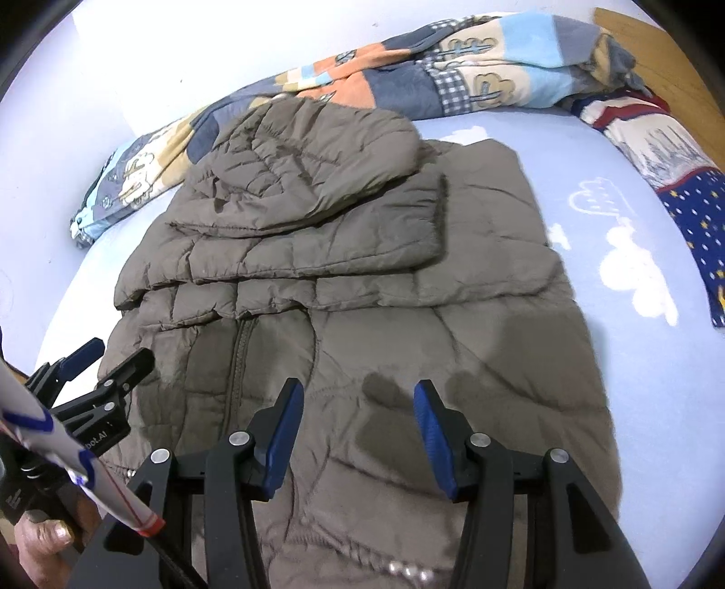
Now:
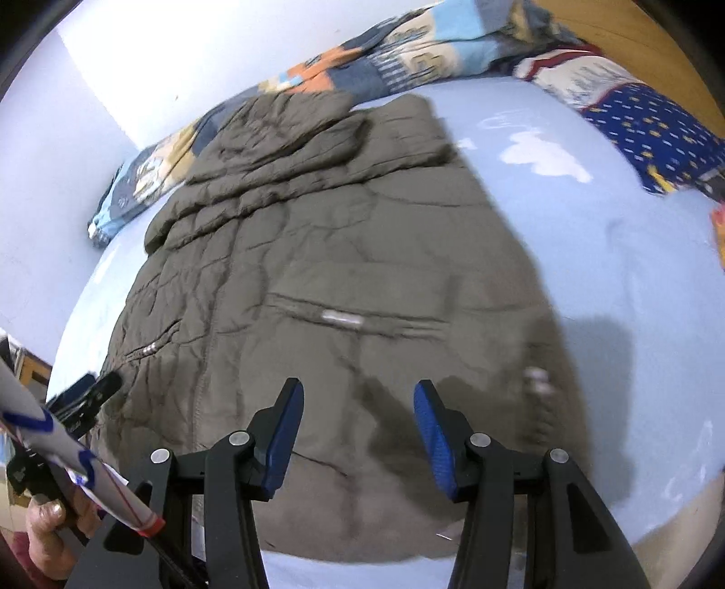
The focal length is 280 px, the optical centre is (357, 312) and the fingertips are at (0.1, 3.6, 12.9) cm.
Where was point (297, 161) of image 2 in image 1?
[335, 257]
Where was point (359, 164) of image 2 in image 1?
[436, 280]
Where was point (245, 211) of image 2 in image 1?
[247, 314]
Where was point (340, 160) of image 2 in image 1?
[407, 267]
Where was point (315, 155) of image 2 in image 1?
[370, 254]
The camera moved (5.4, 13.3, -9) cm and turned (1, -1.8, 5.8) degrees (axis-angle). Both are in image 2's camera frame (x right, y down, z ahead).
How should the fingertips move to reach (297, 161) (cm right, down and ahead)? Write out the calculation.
Match in image 1: (335, 257)
Lens distortion: too large to triangulate
Depth by eye: about 26.9 cm
Right of the camera: about -6.7 cm
Down from the camera: about -16.5 cm
Offset = (right, down, depth) - fingertips = (-6.7, -16.5, 26.9) - (0.1, 3.6, 12.9) = (-6.8, -20.1, 14.0) cm
Between the fingers? no
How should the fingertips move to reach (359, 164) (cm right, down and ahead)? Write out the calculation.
Match in image 1: (436, 280)
Lens distortion: too large to triangulate
Depth by eye: about 26.5 cm
Right of the camera: about 0.1 cm
Down from the camera: about -15.6 cm
Offset = (right, down, depth) - fingertips = (0.1, -15.6, 26.5) - (0.1, 3.6, 12.9) = (0.0, -19.2, 13.6) cm
Between the fingers? no
